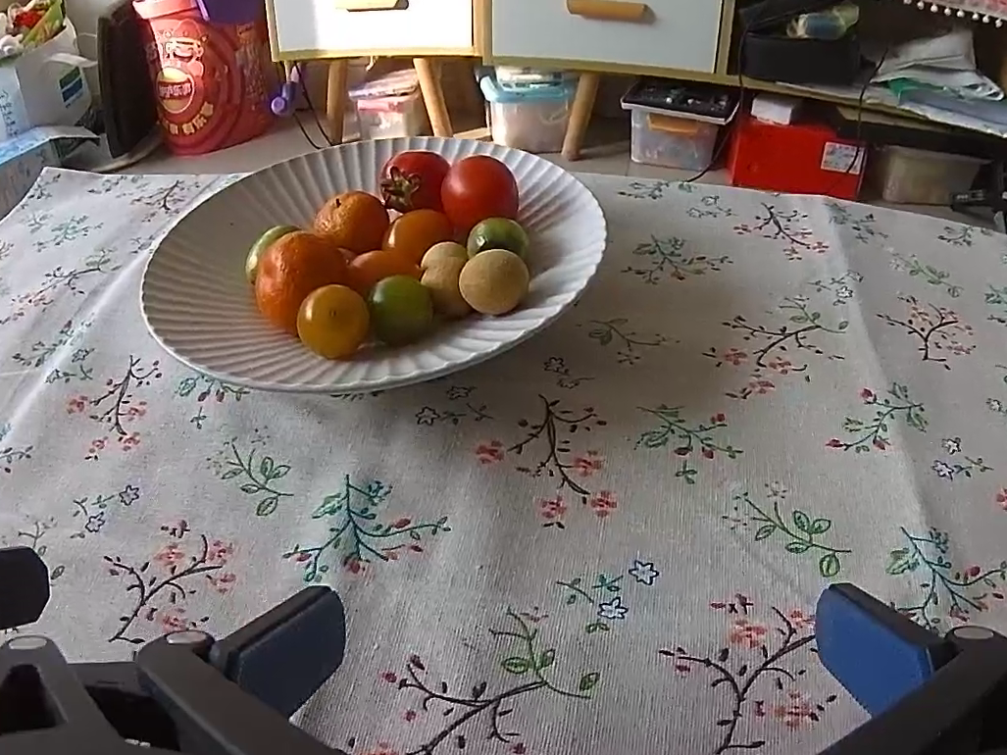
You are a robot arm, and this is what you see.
> To slide the white ribbed plate at (195,296) toward the centre of the photo, which side of it should I push, left or right?
left
> Which way should I slide the crop box to centre the white ribbed plate at (195,296), right or left?
left
